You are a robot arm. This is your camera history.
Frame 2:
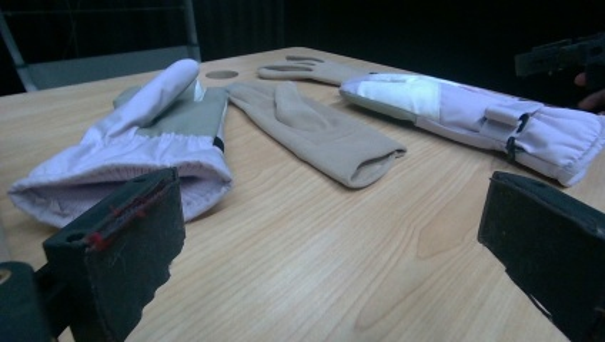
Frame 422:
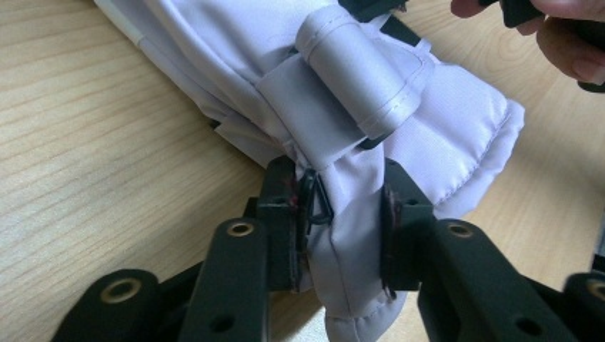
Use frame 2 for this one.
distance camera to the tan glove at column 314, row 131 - 30.2 centimeters
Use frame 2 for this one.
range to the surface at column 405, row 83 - 32.6 centimeters
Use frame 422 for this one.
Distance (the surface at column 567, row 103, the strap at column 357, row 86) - 28.9 centimeters
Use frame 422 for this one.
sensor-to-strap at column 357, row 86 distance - 7.4 centimeters
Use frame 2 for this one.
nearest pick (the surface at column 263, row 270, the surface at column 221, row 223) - the surface at column 263, row 270
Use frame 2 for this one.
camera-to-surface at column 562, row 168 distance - 23.4 centimeters
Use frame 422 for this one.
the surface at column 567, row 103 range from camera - 26.4 centimeters
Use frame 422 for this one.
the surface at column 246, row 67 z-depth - 9.4 centimeters
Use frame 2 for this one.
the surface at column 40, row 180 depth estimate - 16.8 centimeters
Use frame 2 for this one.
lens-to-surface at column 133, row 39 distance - 103.9 centimeters
